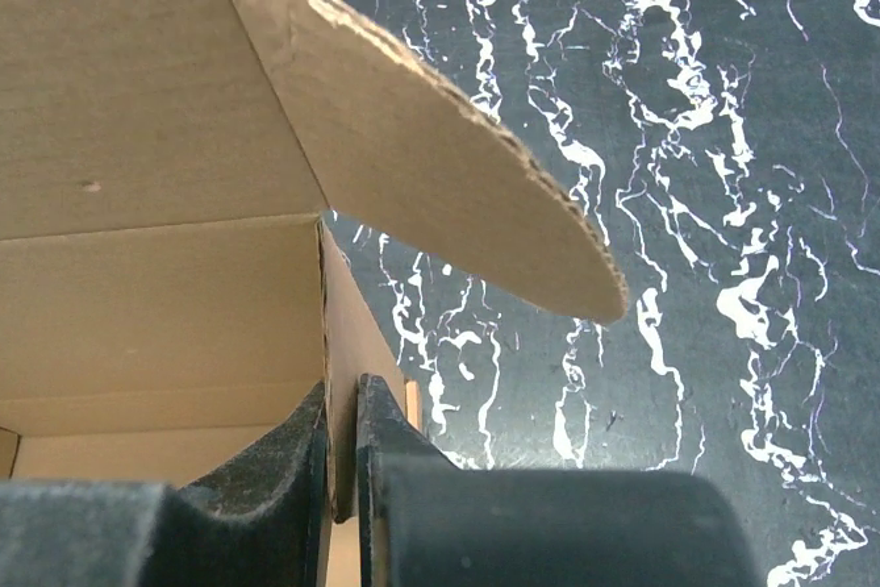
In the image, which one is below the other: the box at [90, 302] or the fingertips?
the fingertips
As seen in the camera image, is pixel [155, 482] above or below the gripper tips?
below
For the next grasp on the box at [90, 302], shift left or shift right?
left
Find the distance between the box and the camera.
159 mm
